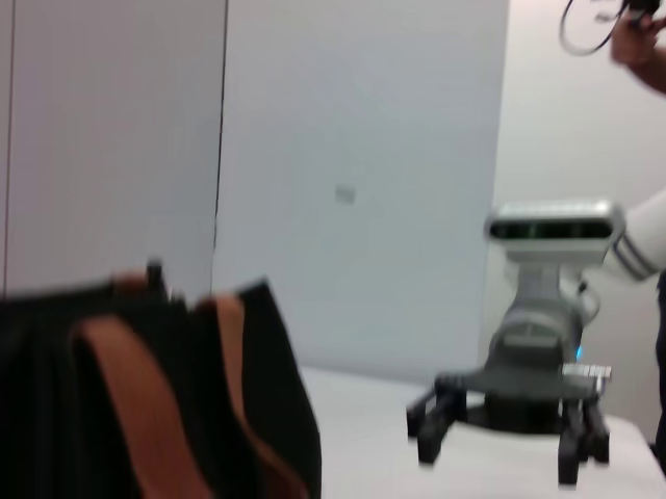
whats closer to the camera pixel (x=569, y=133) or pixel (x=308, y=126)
pixel (x=308, y=126)

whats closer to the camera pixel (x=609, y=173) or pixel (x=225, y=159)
pixel (x=225, y=159)

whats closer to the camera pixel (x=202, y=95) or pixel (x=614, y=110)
pixel (x=202, y=95)

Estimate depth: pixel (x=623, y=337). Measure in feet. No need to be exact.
6 feet

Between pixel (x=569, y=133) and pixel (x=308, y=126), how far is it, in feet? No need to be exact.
4 feet

